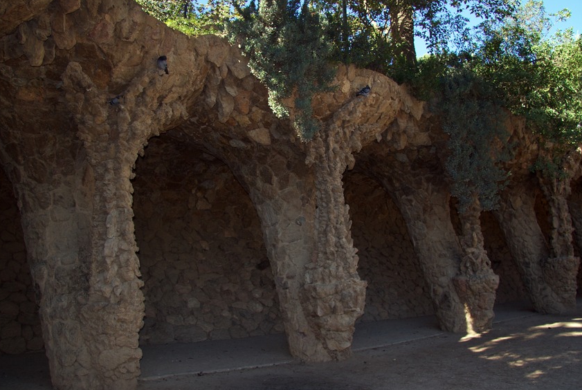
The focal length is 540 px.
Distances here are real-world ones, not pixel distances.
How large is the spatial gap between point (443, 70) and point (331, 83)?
2384mm

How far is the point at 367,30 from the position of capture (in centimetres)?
679

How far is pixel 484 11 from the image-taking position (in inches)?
337

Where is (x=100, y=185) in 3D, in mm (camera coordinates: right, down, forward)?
(-1771, -86, 5099)

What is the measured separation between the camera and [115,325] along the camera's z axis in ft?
16.0

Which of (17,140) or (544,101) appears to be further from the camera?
(544,101)

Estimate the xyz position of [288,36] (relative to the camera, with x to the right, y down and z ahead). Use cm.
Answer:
(-3, -165, 570)

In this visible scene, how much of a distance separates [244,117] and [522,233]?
5.96 m

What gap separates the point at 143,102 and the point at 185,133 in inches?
59.3

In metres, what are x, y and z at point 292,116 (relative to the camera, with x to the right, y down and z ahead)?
(0.02, -0.87, 6.01)

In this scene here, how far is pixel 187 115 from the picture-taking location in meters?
5.79

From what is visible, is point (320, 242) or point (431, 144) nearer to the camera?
point (320, 242)

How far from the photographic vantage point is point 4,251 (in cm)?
711

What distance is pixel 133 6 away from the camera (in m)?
4.76

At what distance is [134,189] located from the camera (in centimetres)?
805

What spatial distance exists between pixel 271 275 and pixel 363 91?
3.47 m

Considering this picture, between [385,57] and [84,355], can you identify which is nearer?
[84,355]

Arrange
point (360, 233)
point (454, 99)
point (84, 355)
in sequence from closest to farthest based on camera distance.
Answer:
point (84, 355) < point (454, 99) < point (360, 233)

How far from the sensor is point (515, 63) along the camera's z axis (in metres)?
7.92

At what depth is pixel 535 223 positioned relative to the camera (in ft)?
32.0

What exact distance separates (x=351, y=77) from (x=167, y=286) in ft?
13.0

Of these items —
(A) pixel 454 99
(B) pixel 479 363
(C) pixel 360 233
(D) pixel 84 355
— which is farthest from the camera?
(C) pixel 360 233

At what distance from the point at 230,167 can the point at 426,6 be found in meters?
3.88
